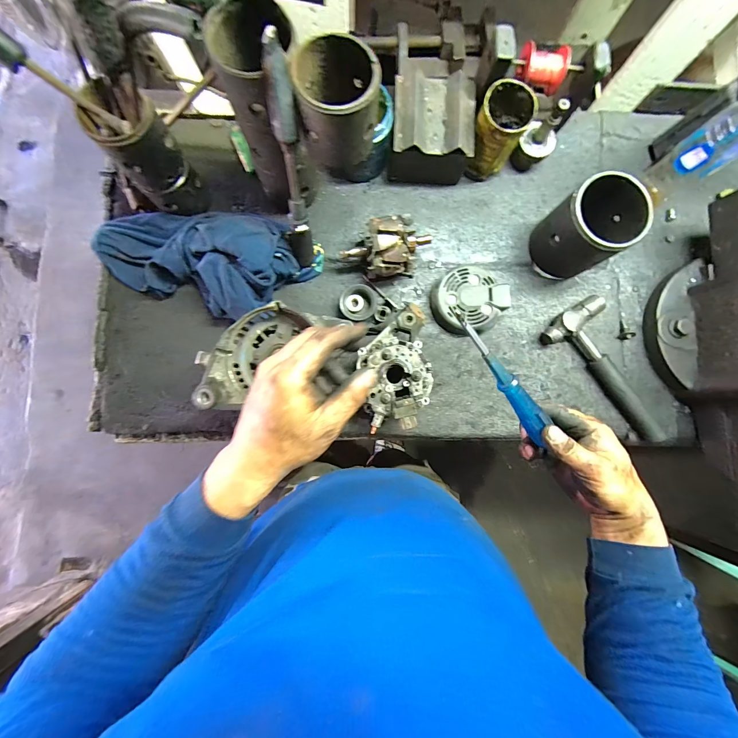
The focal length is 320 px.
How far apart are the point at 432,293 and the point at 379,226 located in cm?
13.8

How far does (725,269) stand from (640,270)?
0.330 feet

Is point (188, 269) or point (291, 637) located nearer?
point (291, 637)

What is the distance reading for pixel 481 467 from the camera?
1.301 metres

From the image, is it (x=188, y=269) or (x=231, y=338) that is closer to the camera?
(x=231, y=338)

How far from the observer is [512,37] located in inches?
16.40

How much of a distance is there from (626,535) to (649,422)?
0.869ft

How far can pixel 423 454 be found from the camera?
4.214 ft

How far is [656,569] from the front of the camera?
1.004 feet

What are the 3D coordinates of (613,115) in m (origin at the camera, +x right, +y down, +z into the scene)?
(0.438, -0.453, 0.580)

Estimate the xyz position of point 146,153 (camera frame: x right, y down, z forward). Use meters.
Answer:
(-0.267, -0.258, 0.389)

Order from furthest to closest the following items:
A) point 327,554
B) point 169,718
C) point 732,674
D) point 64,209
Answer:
point 64,209 → point 732,674 → point 327,554 → point 169,718

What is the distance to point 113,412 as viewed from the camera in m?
0.506

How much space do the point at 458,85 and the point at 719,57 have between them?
0.731 metres

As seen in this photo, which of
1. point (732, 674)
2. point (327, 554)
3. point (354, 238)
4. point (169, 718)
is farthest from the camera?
point (732, 674)

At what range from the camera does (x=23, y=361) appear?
158.6cm

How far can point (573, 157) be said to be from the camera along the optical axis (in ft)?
1.905

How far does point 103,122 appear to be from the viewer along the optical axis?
0.384 metres

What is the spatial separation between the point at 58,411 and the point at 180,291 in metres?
1.244

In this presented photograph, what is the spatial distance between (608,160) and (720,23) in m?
0.266

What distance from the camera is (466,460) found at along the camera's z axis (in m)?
1.294

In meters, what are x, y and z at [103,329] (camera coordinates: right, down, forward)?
(-0.417, -0.062, 0.511)

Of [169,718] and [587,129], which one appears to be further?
[587,129]
